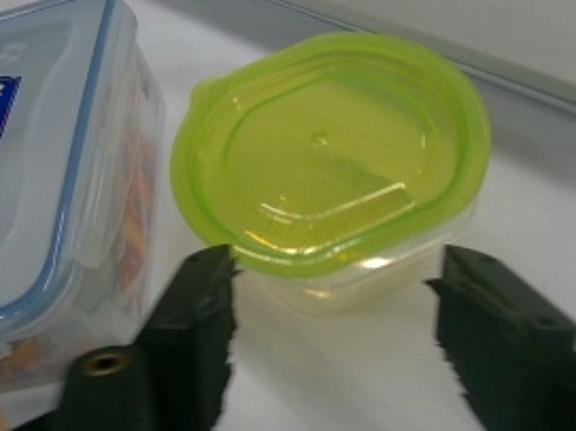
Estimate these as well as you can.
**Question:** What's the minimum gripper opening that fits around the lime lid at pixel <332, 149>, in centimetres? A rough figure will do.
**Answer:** 10

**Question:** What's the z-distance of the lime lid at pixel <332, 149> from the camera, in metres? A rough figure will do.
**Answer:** 0.16

